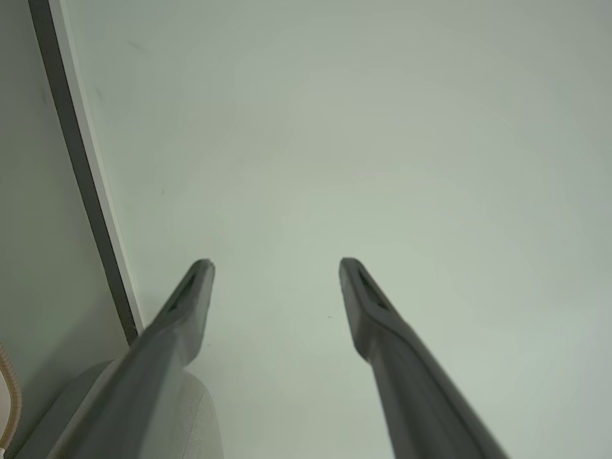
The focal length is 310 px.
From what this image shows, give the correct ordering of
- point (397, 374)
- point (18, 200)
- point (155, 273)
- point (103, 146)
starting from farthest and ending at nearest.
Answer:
point (155, 273) > point (103, 146) > point (18, 200) > point (397, 374)

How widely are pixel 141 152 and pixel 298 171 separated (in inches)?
13.02

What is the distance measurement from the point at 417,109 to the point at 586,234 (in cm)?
47.0

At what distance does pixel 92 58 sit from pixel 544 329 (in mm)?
1191

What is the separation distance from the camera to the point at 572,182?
2.154ft

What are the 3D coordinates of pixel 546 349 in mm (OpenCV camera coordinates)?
(635, 317, 854)

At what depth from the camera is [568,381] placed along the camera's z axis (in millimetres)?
909

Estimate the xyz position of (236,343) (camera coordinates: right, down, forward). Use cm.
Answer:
(-19.9, 32.9, 85.7)

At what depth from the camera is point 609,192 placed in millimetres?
664

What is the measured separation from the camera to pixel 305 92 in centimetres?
57.8

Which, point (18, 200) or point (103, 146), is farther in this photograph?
point (103, 146)

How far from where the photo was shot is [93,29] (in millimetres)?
517

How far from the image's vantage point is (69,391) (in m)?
0.59

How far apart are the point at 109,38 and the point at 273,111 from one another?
324mm

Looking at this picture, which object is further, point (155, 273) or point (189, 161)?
point (155, 273)

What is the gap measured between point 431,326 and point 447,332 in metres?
0.05

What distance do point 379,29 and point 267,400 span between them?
1013mm

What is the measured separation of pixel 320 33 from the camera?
538 millimetres

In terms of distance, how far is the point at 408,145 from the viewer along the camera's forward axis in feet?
2.05

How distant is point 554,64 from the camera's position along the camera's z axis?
0.57 m

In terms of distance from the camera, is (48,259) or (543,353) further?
(543,353)

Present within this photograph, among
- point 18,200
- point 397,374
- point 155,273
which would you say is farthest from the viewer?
point 155,273

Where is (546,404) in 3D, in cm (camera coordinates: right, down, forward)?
(72.3, 52.7, 95.5)
